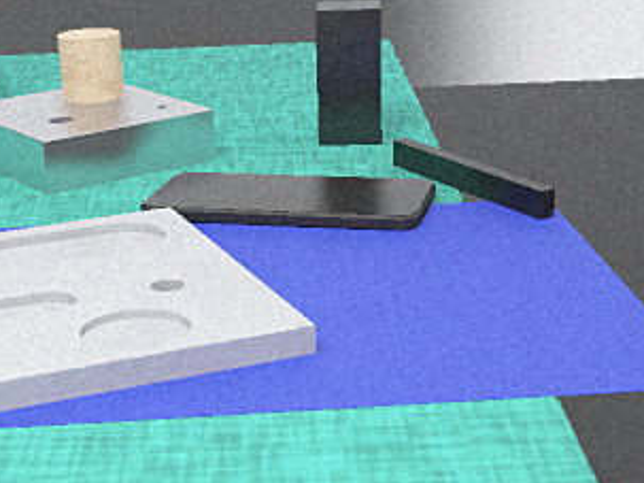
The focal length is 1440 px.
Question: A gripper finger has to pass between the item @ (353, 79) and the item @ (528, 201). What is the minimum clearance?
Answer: 5 cm

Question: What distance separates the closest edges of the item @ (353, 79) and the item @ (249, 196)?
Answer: 10 cm

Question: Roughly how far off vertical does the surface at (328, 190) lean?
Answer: 90°

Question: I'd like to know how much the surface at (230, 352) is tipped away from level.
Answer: 89°

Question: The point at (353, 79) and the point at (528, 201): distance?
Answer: 18 cm

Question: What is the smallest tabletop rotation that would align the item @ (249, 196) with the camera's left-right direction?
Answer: 12°

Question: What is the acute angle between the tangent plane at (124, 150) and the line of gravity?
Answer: 0°

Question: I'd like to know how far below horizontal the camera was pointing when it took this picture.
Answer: 18°

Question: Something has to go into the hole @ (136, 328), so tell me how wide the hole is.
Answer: 5 cm

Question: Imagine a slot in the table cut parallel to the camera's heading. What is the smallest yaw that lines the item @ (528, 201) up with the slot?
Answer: 30°

